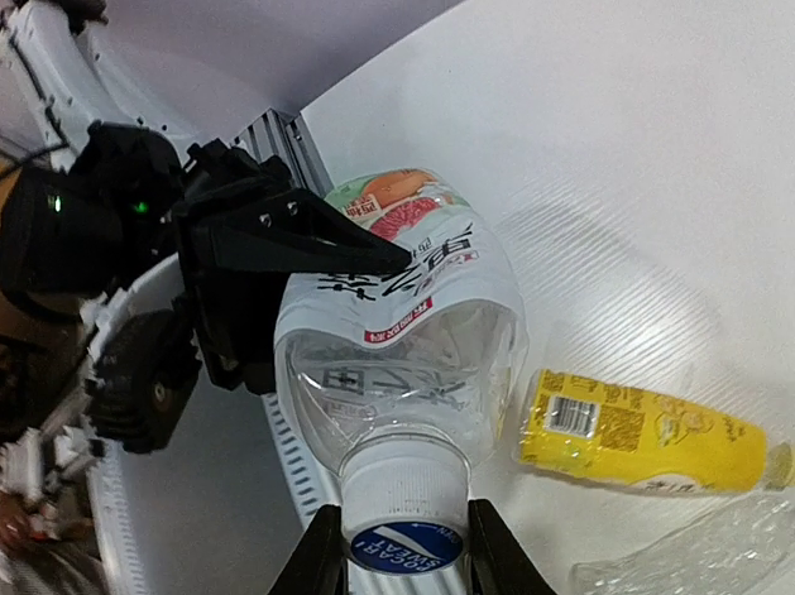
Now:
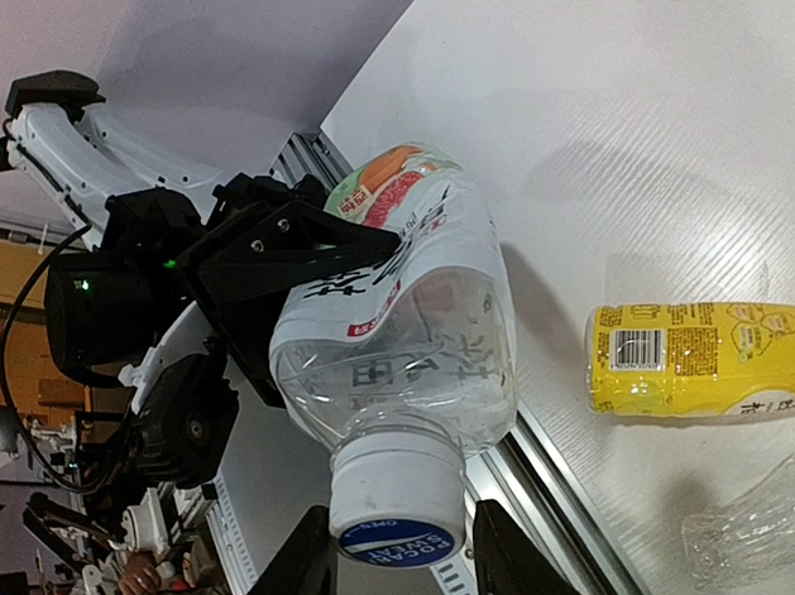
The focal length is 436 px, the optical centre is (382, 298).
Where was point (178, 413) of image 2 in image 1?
moved
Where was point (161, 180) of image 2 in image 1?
[139, 120]
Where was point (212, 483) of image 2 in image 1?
[101, 439]
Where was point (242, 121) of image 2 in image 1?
[223, 82]
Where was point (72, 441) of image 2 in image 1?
out of view
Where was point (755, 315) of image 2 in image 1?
[676, 409]
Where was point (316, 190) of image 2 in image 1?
[281, 174]
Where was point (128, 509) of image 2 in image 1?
[5, 446]
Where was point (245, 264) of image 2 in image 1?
moved
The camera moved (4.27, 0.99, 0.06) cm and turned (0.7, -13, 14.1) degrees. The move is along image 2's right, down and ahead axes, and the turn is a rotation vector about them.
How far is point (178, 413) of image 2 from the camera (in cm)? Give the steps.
In image 1: it moved, so can't triangulate
Depth by eye ≈ 14.5 cm
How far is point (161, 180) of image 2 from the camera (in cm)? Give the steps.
In image 1: (139, 120)
Lens distortion: too large to triangulate
Depth by eye ≈ 38.9 cm
